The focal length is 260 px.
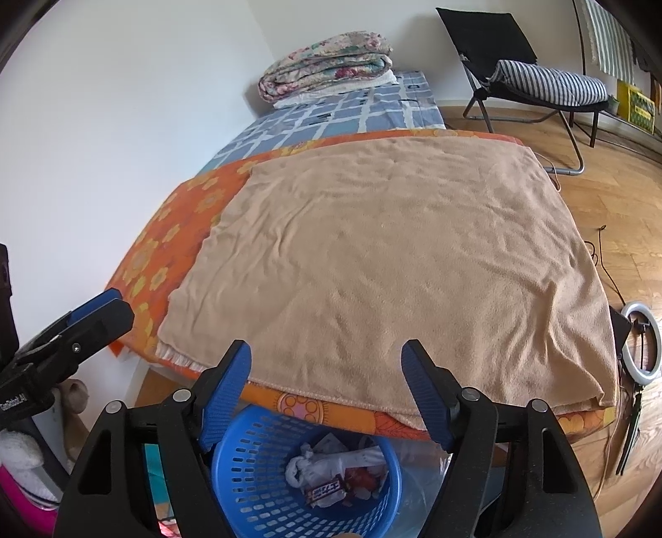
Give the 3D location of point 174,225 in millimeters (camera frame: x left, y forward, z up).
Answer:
(447, 632, 128)

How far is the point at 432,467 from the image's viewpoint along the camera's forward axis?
13.92 inches

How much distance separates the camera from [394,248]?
0.321 metres

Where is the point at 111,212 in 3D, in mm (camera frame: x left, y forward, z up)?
(755, 630, 202)

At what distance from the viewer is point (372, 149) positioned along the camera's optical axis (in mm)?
501

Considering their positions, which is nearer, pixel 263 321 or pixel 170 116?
pixel 263 321

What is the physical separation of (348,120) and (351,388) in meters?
0.821

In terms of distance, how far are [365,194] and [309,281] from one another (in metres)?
0.179

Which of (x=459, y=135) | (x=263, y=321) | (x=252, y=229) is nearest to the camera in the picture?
(x=263, y=321)

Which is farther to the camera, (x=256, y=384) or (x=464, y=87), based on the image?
(x=464, y=87)

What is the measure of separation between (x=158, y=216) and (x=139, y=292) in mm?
392

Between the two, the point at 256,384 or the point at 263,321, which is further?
the point at 263,321

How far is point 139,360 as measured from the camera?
711 mm

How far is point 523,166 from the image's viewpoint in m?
0.361

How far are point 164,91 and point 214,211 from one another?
0.759m

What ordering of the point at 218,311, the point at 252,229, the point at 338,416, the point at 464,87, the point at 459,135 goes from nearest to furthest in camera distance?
the point at 338,416, the point at 218,311, the point at 252,229, the point at 459,135, the point at 464,87

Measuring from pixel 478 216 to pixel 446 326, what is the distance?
0.585 ft

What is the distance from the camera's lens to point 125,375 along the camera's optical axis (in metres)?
0.641

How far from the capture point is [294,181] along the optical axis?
490 millimetres

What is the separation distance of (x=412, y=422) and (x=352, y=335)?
0.110 m

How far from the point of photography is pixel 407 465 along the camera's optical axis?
37.4 cm

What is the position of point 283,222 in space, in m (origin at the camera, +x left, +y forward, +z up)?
(0.079, 0.417, 0.077)

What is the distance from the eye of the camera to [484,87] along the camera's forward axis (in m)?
0.679
